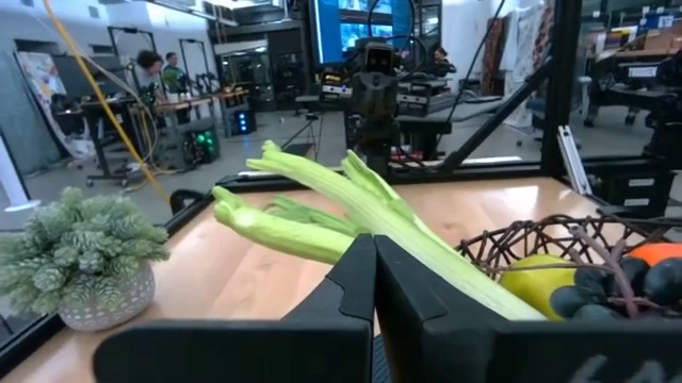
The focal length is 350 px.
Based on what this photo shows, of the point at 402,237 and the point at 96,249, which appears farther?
the point at 96,249

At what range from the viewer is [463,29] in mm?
5598

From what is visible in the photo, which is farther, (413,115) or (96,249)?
(413,115)

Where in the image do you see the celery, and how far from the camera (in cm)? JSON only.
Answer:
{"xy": [352, 202], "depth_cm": 19.6}

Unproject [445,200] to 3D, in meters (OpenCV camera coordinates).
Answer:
(0.190, 0.010, 0.643)

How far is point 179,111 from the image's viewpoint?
5.062m

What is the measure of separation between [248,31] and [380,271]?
6.163 meters

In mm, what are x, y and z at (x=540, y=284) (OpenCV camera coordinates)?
(130, 59, 225)

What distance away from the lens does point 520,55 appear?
17.909 ft

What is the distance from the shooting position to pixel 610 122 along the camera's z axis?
4.673 m

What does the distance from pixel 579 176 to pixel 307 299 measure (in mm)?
731

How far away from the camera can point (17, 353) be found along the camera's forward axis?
1.095 feet

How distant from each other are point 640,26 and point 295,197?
620.8cm

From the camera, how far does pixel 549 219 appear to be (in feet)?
0.937

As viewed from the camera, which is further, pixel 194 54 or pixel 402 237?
pixel 194 54

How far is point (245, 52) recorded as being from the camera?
5.520 meters

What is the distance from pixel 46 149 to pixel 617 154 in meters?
5.985

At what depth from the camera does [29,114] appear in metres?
4.362

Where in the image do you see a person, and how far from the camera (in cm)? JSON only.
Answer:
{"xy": [149, 69], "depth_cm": 469.7}
